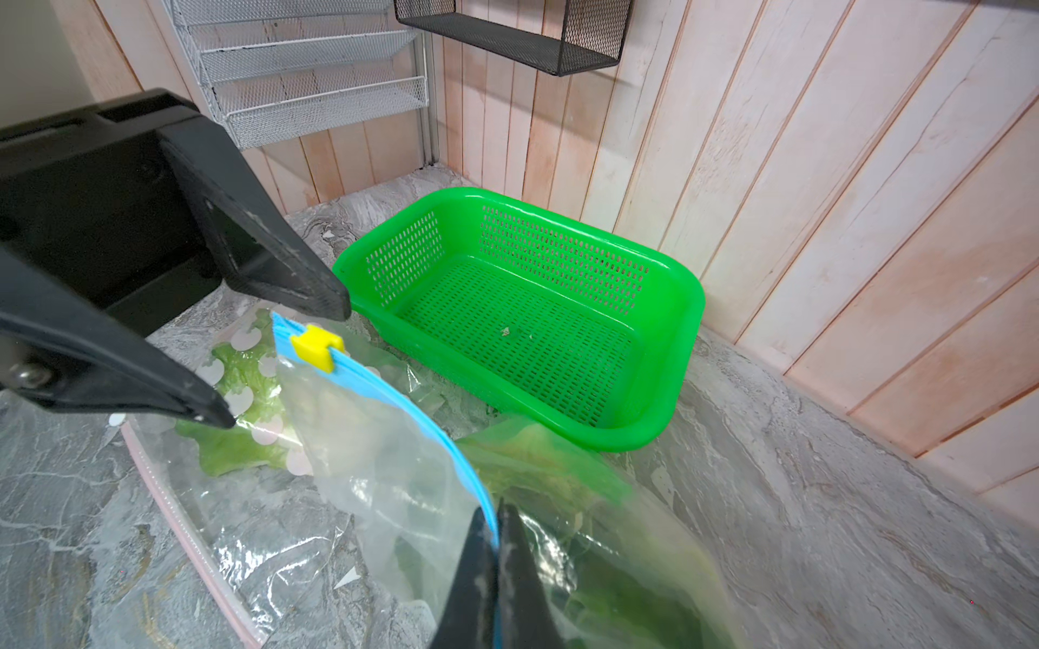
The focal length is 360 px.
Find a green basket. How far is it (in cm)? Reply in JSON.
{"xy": [550, 314], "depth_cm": 51.0}
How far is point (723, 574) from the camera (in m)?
0.31
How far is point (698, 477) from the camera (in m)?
0.36
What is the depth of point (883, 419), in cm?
41.1
